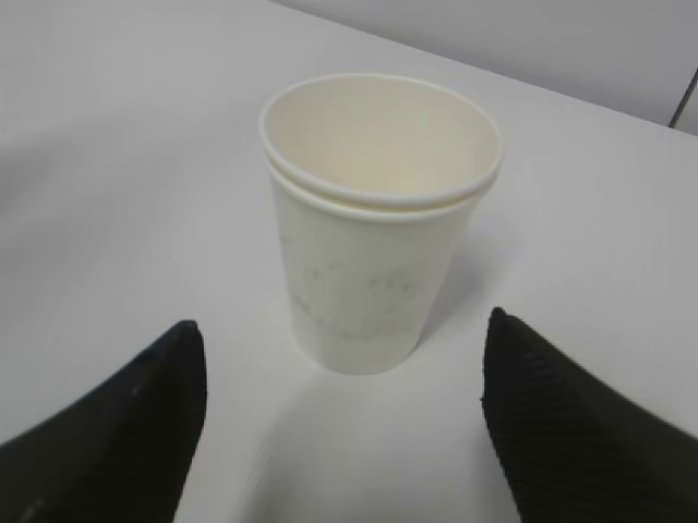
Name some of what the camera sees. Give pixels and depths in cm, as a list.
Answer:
- smooth cream cup (376, 217): 14.4 cm

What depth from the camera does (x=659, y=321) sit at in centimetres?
23.0

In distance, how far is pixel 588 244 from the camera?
0.268m

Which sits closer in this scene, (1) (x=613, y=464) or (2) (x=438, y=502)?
(1) (x=613, y=464)

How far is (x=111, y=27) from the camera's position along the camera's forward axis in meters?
0.440

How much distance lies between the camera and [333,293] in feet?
0.561

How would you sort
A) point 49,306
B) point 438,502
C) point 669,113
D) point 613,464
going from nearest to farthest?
point 613,464, point 438,502, point 49,306, point 669,113

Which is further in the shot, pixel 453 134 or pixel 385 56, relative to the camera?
pixel 385 56

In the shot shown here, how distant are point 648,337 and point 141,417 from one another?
208 mm

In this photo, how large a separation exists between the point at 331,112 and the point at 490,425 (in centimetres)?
11.8

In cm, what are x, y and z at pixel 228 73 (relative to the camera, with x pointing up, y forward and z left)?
(12.2, 39.0, 8.9)

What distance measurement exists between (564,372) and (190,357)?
2.75 inches

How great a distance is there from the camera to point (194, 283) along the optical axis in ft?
0.748

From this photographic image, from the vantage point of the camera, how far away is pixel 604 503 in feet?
0.235

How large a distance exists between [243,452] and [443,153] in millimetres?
119

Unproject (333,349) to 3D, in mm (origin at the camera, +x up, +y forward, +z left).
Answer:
(-39, 192, 7)

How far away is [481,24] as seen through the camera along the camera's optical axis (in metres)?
0.418

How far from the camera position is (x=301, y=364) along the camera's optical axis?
0.200m
